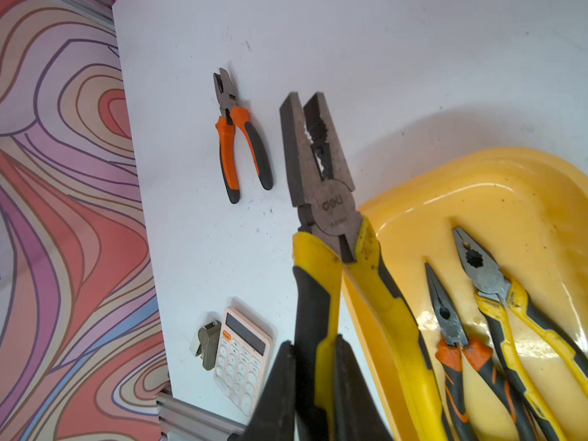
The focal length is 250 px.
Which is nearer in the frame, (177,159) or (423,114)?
(423,114)

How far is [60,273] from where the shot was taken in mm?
436

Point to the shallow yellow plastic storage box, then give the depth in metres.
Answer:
[493, 157], 0.142 metres

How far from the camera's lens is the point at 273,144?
1.017 feet

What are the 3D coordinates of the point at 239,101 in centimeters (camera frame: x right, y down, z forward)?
(-7.2, -14.9, 33.4)

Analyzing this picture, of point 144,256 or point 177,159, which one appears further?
point 144,256

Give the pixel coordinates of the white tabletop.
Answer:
(377, 57)

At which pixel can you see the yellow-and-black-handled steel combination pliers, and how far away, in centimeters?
[326, 206], 9.0 centimeters

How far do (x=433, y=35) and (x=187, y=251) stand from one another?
1.380 feet

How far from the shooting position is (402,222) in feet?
0.76

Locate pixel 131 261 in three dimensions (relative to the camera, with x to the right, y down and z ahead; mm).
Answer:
(-325, 76, 520)

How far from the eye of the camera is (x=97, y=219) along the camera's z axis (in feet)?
1.59

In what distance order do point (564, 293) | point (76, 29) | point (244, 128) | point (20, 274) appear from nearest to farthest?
point (564, 293), point (244, 128), point (20, 274), point (76, 29)

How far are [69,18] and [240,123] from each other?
0.45 m

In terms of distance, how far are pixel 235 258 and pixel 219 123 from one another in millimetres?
175

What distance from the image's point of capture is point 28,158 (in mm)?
418

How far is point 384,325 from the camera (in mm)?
100

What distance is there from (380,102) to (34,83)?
0.56 metres

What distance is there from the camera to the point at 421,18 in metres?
0.21

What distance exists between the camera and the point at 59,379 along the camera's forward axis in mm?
424
